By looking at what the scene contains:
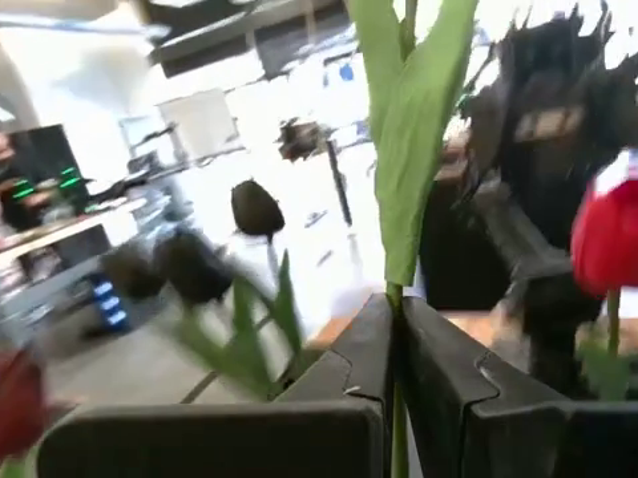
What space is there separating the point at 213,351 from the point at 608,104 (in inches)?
12.35

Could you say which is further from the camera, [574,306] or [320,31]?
[320,31]

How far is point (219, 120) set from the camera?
182.43 inches

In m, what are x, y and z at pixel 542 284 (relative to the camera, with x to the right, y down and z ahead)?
(0.236, 0.048, 0.433)

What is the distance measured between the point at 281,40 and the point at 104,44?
5.901 feet

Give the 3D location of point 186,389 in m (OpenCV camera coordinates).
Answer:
(-0.684, 0.789, 2.303)

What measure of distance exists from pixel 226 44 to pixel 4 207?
100.86 inches

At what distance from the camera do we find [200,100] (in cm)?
459.0

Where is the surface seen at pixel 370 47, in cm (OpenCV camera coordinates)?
(1.3, -4.6, 10.3)

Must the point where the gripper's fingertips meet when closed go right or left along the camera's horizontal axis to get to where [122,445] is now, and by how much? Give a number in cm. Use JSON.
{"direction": "left", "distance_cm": 3.6}

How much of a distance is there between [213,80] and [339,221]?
2088 mm

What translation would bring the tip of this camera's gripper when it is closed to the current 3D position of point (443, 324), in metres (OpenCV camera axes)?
(0.005, -0.003, -0.025)

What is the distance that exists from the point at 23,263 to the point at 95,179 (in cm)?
109.9

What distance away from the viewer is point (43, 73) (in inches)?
162.98

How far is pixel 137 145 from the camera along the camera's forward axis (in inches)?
155.43

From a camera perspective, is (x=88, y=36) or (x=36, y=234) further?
(x=88, y=36)

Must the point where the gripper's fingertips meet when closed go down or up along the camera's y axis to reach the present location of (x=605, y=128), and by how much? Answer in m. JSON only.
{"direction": "up", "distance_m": 0.094}

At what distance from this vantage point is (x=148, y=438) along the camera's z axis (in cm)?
3.6

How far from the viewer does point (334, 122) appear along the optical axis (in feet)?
13.907

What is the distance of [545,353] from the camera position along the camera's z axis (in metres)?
0.463

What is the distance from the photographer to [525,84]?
0.947ft

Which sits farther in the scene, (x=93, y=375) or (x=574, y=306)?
(x=93, y=375)

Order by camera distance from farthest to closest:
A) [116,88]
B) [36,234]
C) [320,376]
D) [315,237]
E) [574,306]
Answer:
1. [116,88]
2. [315,237]
3. [36,234]
4. [574,306]
5. [320,376]

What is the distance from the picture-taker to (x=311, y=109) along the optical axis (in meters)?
4.303

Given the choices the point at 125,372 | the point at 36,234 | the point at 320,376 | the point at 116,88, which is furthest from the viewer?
the point at 116,88

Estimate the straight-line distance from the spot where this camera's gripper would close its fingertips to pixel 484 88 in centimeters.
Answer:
25.2

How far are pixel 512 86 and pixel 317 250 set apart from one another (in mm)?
3548
